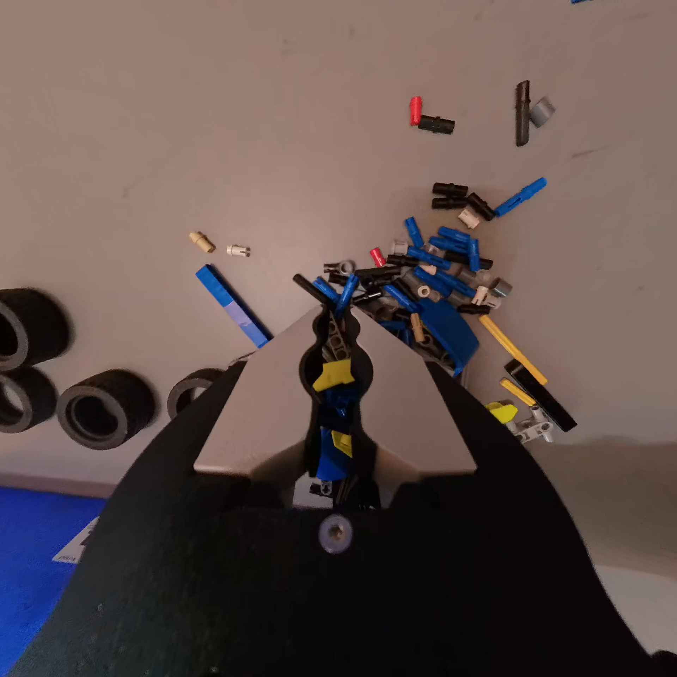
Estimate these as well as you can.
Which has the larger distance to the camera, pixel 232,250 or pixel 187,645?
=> Pixel 232,250.
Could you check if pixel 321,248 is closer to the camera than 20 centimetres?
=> Yep.
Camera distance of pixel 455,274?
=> 15.2 centimetres.
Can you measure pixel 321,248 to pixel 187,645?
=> 14.6 centimetres.
